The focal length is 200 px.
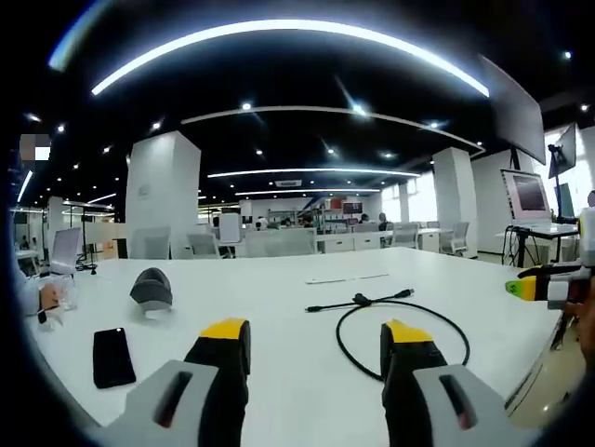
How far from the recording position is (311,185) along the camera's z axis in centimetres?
580.1

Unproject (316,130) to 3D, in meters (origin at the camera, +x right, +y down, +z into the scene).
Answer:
(0.109, -2.103, 3.822)

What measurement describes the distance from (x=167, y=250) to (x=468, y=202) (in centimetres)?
525.2

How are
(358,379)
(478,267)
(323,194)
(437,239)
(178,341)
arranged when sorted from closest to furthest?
(358,379) → (178,341) → (478,267) → (437,239) → (323,194)

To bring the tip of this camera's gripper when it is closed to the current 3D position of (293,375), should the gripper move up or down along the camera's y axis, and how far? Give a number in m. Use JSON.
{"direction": "down", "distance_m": 0.138}

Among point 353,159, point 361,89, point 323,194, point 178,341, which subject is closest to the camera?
point 178,341

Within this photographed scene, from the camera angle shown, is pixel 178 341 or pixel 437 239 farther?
pixel 437 239

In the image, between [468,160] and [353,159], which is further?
[353,159]

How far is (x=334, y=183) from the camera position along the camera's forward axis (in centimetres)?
589.2

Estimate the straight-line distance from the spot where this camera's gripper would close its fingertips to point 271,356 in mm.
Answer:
194

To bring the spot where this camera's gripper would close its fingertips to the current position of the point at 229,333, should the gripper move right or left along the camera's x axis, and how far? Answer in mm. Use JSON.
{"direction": "left", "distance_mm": 42}

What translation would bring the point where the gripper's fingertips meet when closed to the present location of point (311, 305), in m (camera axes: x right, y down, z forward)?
(0.004, 0.132, 0.321)

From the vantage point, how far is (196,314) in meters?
0.371

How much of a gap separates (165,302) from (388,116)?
354.3cm

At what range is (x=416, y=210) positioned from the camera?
6209mm

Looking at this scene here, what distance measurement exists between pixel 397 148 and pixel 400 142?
0.296 metres

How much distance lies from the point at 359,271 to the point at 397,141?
176.03 inches

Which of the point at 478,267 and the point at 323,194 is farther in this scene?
the point at 323,194

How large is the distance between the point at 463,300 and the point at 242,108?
311.3 cm

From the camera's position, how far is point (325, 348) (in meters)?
0.265

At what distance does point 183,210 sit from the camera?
2.775 metres

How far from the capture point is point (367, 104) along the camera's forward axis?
278.2 centimetres

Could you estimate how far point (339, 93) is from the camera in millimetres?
2541

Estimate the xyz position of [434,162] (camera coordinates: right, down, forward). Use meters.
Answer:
(3.129, -1.699, 4.063)

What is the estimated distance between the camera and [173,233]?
2.439 meters

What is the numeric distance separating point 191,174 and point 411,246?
3.961 m

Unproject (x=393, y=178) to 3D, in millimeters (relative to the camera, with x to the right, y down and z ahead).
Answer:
(2789, -1731, 6089)
